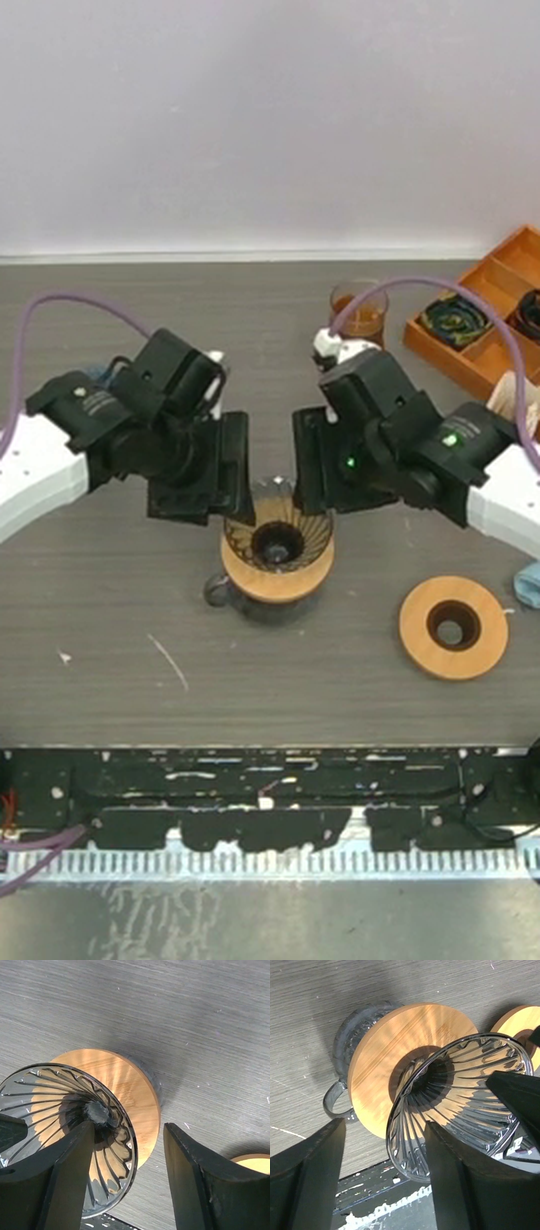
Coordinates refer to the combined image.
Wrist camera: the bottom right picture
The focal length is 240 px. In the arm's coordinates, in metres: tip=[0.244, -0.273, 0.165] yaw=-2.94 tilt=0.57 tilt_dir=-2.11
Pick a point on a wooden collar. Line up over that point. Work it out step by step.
Wooden collar: at (396, 1050)
Going straight down, the gripper lands at: (361, 1097)
Error right in the image ≈ 0.027 m
Error up in the image ≈ 0.033 m
Image right, in the arm's axes = (cos(yaw), sin(yaw)) = (cos(-2.94), sin(-2.94)) = (-0.980, -0.200)
Image up, in the arm's axes = (-sin(yaw), cos(yaw)) = (0.200, -0.980)
Move = error right × image right + error up × image up = 0.027 × (-0.980, -0.200) + 0.033 × (0.200, -0.980) = (-0.020, -0.038) m
Target = tip + move = (0.244, -0.273) + (-0.020, -0.038) = (0.224, -0.311) m
Distance to move = √((-0.020)² + (-0.038)²) = 0.043 m
Lined up already (within 0.02 m)? 0.043 ≥ 0.02, so no
